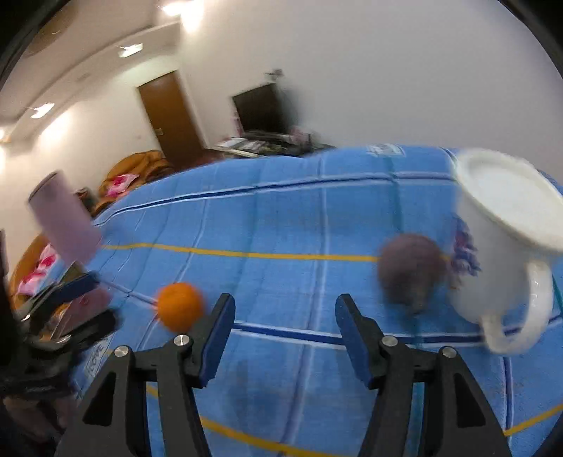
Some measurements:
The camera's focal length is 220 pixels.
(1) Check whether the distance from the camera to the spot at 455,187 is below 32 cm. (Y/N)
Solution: Y
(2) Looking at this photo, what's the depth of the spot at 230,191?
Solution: 27.6 cm
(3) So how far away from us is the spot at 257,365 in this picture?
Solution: 13.4 cm
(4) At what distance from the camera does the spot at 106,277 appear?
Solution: 26.5 cm
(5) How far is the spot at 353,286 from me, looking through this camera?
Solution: 16.6 cm
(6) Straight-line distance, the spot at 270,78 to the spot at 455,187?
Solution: 178.8 cm
